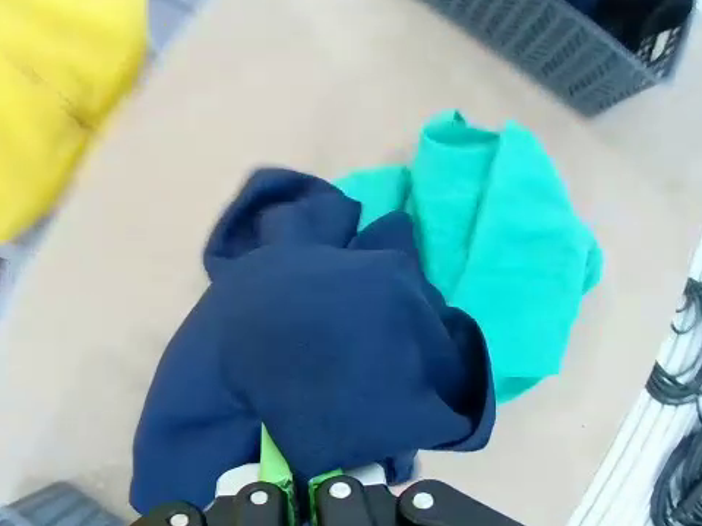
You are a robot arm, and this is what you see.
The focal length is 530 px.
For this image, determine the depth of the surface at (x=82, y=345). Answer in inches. 17.3 in
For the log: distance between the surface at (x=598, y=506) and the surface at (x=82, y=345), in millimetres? 678 mm
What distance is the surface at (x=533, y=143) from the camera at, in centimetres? 37.9 cm
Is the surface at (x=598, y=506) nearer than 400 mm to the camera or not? no
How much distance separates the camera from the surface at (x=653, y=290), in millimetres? 515 mm
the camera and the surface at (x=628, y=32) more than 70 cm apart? no
